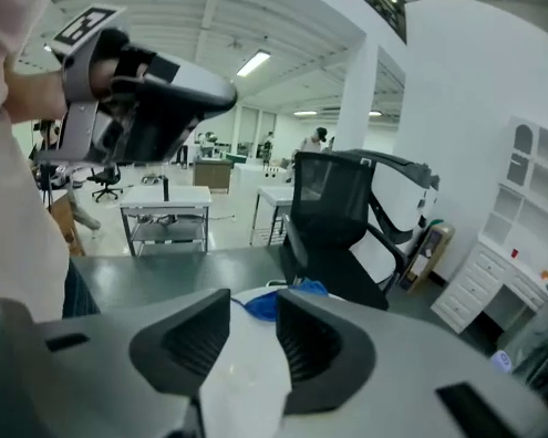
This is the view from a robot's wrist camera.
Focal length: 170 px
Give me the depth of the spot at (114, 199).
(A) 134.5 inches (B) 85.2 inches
B
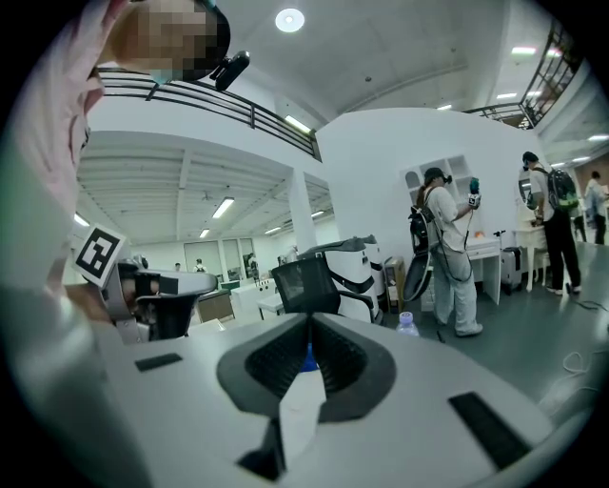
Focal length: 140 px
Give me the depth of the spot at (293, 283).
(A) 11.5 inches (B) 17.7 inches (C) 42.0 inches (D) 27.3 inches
C
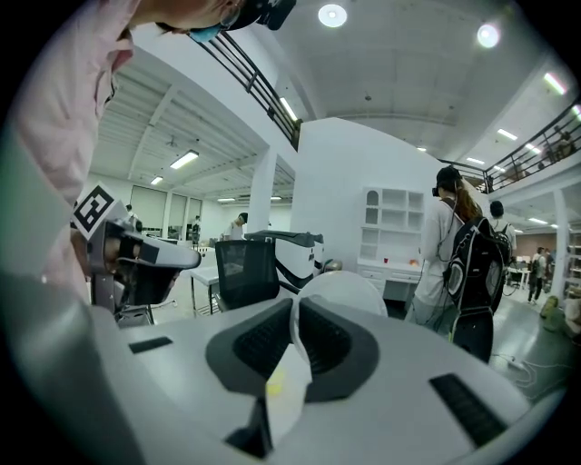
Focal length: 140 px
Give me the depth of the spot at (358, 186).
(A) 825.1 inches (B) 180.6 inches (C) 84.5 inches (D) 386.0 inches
C
